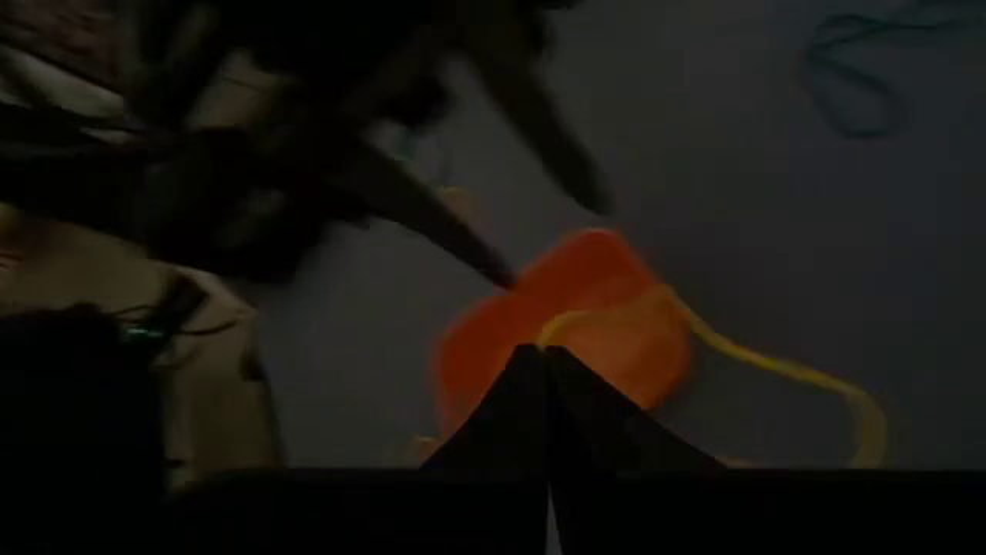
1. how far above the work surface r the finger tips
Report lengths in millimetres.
217
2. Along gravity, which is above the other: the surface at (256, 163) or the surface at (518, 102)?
surface at (256, 163)
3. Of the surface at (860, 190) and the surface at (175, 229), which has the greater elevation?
surface at (175, 229)
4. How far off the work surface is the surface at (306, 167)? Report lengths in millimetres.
240
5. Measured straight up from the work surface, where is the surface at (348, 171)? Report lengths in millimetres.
232
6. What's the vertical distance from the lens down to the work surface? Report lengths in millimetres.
313
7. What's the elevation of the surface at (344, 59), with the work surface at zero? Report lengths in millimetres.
239
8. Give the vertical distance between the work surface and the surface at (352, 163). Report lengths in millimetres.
231
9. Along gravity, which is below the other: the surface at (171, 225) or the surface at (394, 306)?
surface at (394, 306)
